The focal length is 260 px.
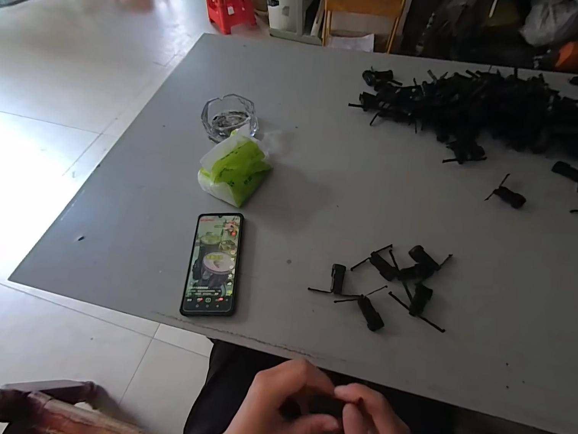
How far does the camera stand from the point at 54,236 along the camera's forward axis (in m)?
0.450

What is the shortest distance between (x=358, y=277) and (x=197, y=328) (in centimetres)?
25.5

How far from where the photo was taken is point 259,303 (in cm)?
39.7

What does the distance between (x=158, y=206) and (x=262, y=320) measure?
0.337 m

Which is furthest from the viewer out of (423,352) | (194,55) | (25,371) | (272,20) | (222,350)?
(272,20)

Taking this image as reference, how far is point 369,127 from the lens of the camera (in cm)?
58.1

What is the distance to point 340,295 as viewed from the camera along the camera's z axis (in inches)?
15.44

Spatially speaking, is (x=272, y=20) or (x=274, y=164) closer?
(x=274, y=164)

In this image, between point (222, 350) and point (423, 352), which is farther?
point (222, 350)

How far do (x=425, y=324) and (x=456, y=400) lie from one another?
9.1 centimetres

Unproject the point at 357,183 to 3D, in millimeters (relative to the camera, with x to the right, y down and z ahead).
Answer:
(129, -62, 489)

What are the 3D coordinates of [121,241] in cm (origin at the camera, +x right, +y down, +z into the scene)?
(-31.4, 4.5, 48.8)

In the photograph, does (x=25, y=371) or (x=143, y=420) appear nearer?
(x=143, y=420)

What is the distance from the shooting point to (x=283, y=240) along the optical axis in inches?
17.65

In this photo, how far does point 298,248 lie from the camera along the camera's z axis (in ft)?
1.447

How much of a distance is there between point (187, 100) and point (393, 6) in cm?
150.1

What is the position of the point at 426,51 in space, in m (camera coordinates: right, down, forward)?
(0.890, -1.071, 1.683)

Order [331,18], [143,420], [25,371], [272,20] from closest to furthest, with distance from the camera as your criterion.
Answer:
[143,420] < [25,371] < [331,18] < [272,20]

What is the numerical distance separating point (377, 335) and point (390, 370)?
45mm

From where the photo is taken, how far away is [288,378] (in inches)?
9.92

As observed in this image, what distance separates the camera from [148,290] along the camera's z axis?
0.532m

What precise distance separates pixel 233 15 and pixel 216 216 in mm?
2131

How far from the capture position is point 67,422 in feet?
1.775
